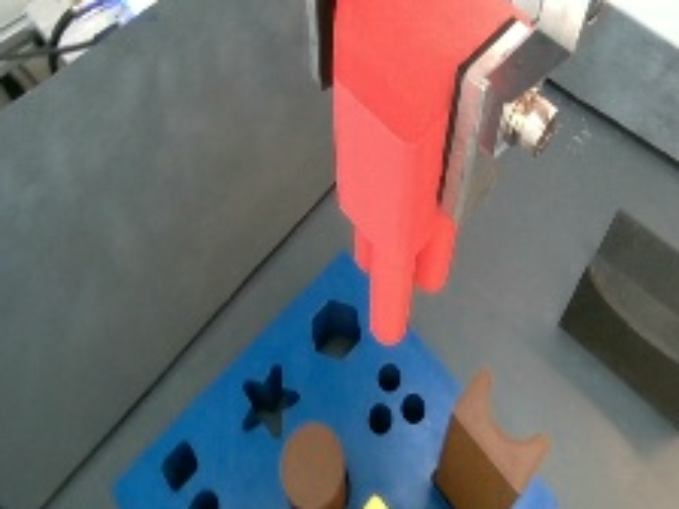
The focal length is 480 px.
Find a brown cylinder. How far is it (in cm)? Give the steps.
Position in the image: (316, 480)
Endpoints: (287, 487), (344, 468)
Apparent size = sqrt((344 - 287)^2 + (487 - 468)^2) = 60 px
Physical size ≈ 3.7 cm
Depth = focal length * physical size / apparent size = 480 * 3.7 / 60 = 29.6 cm
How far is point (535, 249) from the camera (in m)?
0.495
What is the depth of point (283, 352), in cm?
39.1
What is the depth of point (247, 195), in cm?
47.4
